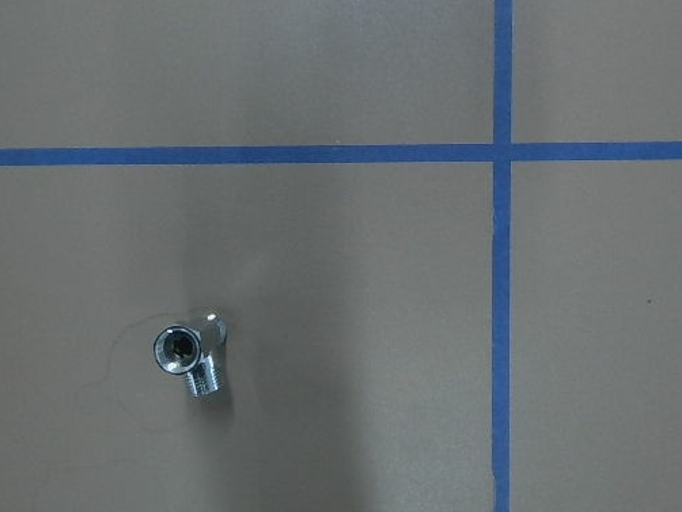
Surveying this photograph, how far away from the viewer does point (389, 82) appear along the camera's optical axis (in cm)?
35.6

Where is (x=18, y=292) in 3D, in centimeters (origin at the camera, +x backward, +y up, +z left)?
(-37.8, -2.2, 19.2)

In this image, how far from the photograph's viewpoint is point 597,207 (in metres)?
0.351

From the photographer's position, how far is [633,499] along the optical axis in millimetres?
357

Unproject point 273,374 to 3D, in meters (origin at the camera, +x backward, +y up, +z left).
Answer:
(-0.370, -0.069, 0.039)

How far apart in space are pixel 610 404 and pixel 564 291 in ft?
0.227

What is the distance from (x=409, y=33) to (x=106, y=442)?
0.299m

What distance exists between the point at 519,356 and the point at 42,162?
30.1 cm

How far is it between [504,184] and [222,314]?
18.0 cm

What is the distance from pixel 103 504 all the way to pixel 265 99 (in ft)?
0.850

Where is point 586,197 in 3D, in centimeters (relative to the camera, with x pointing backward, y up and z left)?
(-35.1, 3.3, -13.9)

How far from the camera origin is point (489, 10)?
0.350 m

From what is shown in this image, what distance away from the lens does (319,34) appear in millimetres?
358

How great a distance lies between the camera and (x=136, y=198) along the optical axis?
371 millimetres

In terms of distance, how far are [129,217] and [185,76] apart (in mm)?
89

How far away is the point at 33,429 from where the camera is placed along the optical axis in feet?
1.252

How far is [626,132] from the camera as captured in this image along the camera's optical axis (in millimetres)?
348

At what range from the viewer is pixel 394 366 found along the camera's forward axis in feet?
1.194
